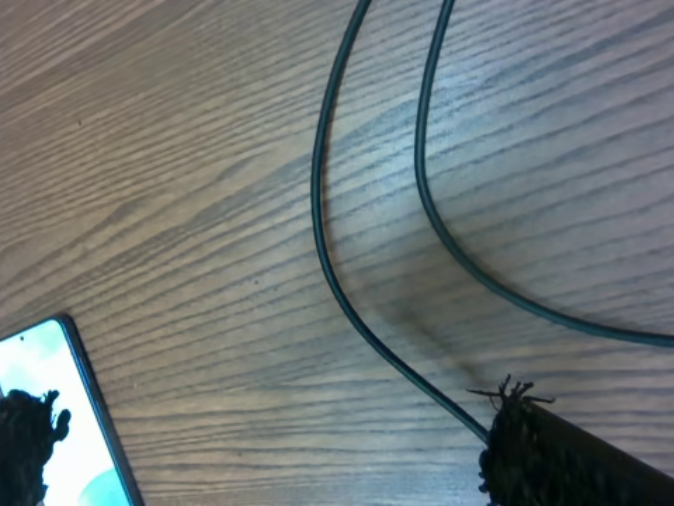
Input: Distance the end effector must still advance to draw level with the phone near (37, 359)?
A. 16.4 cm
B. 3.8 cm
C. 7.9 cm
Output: A
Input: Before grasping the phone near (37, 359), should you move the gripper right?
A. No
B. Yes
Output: A
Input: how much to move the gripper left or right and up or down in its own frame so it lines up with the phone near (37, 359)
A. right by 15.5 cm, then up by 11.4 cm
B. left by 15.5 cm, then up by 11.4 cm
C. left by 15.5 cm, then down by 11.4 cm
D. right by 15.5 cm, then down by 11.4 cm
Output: C
